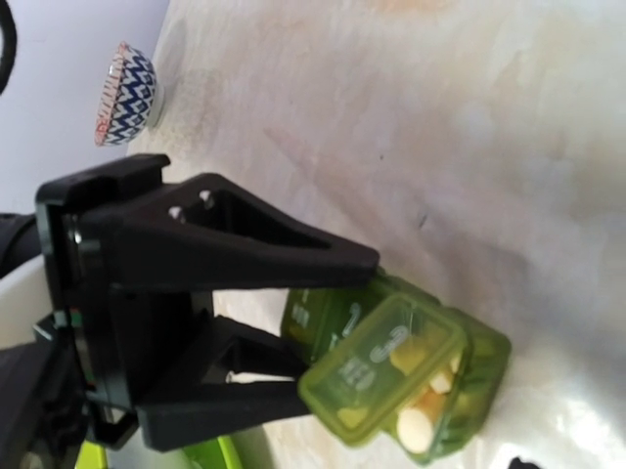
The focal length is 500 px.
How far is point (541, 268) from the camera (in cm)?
12.8
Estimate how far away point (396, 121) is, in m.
0.189
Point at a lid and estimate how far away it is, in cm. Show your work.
Location: (403, 344)
Endpoints: (322, 420), (439, 310)
Apparent size = √((439 - 322)² + (420 - 310)²) = 161 px
Physical size ≈ 4.0 cm
Distance = focal length × physical size / apparent size = 500 × 4.0 / 161 = 12.4 cm
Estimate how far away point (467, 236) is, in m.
0.152
